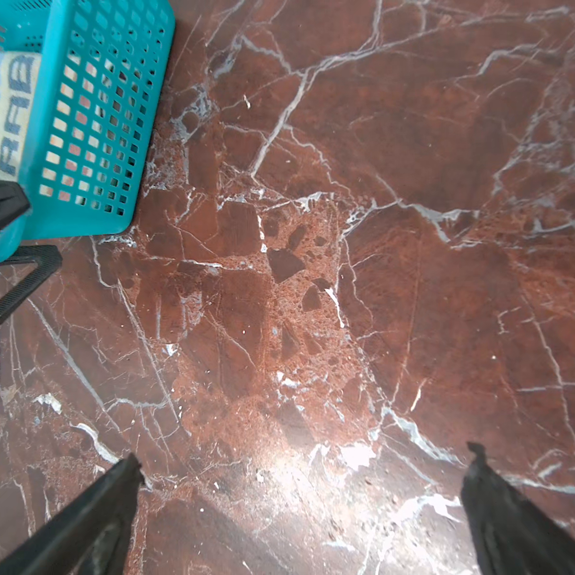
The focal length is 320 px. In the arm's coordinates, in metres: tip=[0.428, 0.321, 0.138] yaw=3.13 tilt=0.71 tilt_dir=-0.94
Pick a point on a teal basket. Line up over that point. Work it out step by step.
Teal basket: at (101, 42)
Where the gripper would land: (381, 389)
Gap right in the image ~ -0.171 m
Gap up in the image ~ 0.223 m
Image right, in the arm's axes = (cos(yaw), sin(yaw)) = (cos(3.13), sin(3.13)) = (-1.000, 0.012)
Image up, in the arm's axes = (-sin(yaw), cos(yaw)) = (-0.012, -1.000)
Move = gap right * image right + gap up * image up = -0.171 * (-1.000, 0.012) + 0.223 * (-0.012, -1.000) = (0.168, -0.225) m
Target = tip + move = (0.428, 0.321) + (0.168, -0.225) = (0.596, 0.096) m
Length of the move = sqrt(0.168**2 + (-0.225)**2) = 0.281 m
Already lined up (within 0.02 m)? 0.281 >= 0.02, so no
